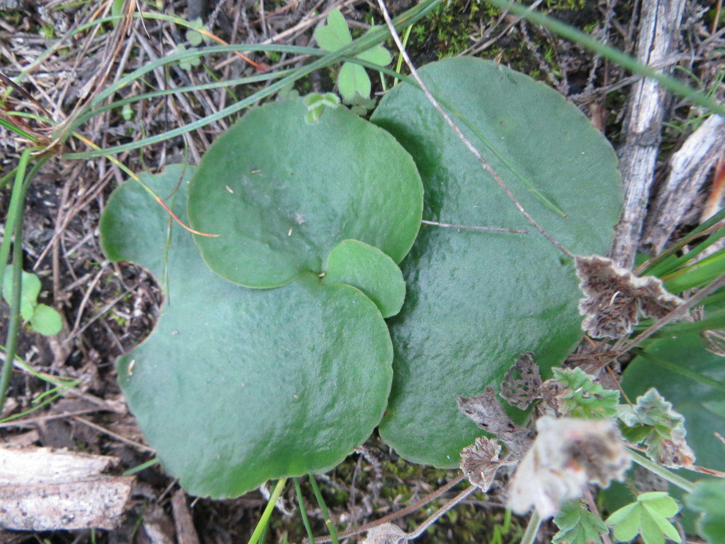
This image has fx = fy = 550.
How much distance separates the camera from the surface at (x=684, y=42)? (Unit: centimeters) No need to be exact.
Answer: Approx. 14 cm.
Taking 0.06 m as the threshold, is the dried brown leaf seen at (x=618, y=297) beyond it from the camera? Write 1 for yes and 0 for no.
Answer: 1
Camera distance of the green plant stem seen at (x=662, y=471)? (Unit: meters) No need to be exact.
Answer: Approx. 0.11 m.
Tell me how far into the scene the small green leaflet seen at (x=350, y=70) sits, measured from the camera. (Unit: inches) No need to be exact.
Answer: Approx. 6 in.
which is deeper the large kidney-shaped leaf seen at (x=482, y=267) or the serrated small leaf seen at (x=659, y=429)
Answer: The large kidney-shaped leaf.
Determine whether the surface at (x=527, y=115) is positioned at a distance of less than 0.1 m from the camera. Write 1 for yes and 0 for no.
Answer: 0
